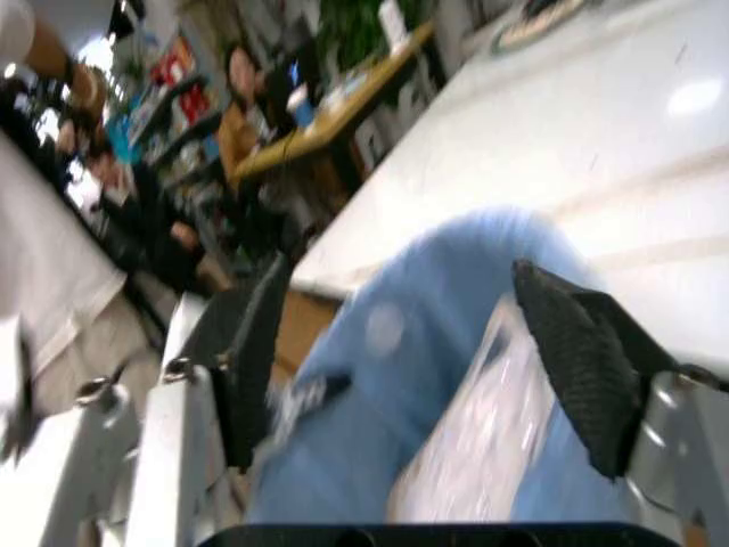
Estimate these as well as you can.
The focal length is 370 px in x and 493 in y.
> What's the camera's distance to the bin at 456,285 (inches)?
Estimated at 11.7 in.
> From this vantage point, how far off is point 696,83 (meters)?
Estimated at 0.363 m.
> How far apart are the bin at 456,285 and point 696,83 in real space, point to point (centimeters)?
I get 30.3 cm.
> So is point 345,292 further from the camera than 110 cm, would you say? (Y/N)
N.
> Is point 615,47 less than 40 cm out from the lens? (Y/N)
N.
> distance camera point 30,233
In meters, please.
The camera is 0.771 m from point 30,233.
